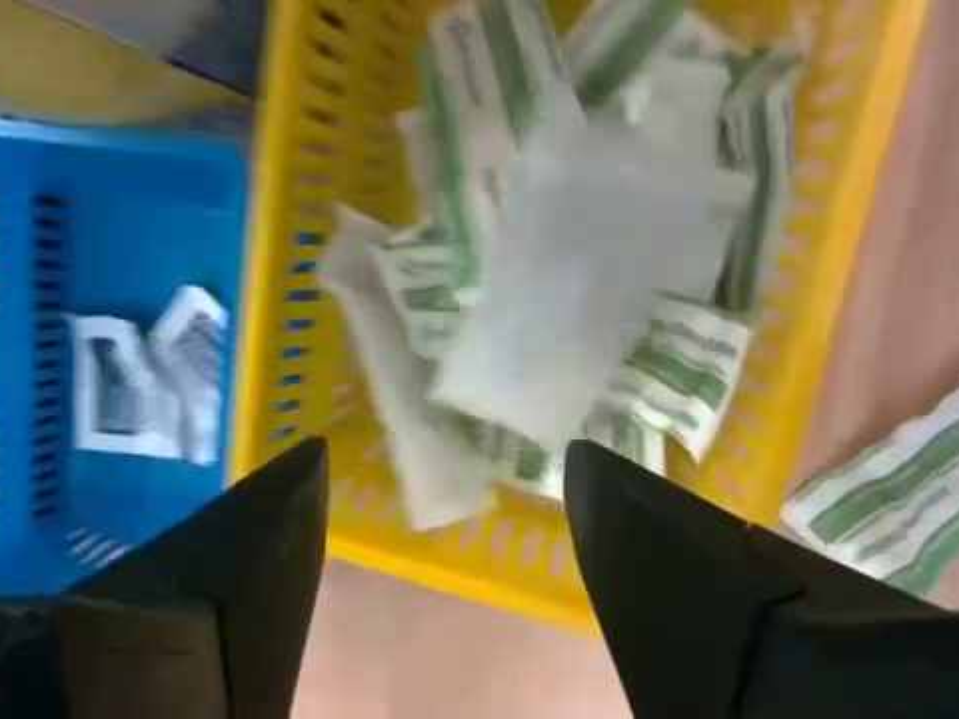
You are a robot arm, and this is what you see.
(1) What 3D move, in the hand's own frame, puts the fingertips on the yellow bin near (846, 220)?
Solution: Right 6.3 cm, up 4.2 cm, forward 1.0 cm.
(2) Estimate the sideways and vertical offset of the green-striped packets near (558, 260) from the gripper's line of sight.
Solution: Right 2.0 cm, up 3.2 cm.
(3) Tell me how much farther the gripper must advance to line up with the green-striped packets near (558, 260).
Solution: 2.5 cm.
